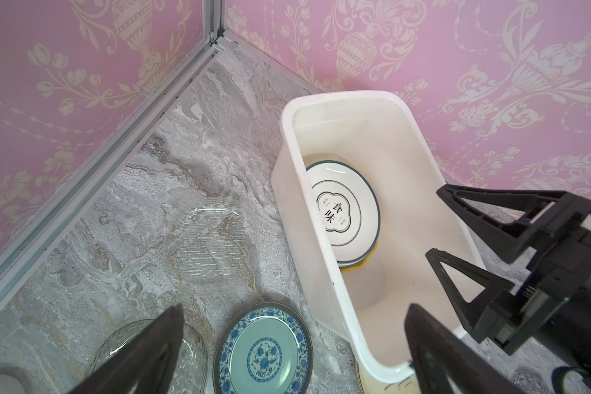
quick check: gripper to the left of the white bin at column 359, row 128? yes
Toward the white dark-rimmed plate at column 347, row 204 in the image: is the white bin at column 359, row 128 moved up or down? down
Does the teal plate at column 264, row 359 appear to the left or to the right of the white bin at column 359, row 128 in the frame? left
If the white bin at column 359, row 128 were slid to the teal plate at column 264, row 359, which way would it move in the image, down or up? down
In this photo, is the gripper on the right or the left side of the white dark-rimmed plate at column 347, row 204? left
